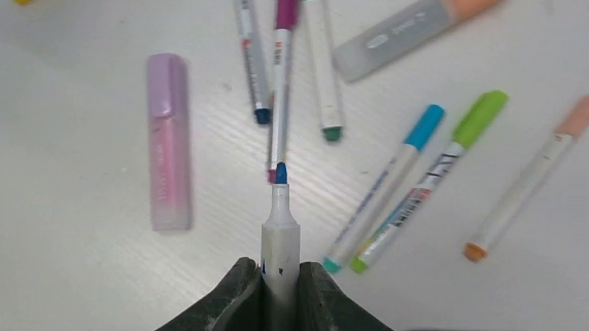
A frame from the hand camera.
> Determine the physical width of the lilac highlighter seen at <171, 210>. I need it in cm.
about 2.5 cm
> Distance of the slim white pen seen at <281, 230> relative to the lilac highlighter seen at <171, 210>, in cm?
about 14.3 cm
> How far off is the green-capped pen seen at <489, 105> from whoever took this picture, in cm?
about 24.3 cm
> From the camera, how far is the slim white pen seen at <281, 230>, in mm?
about 133 mm
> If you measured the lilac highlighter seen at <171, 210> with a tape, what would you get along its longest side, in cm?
about 11.3 cm
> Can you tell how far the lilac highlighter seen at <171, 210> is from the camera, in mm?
about 256 mm
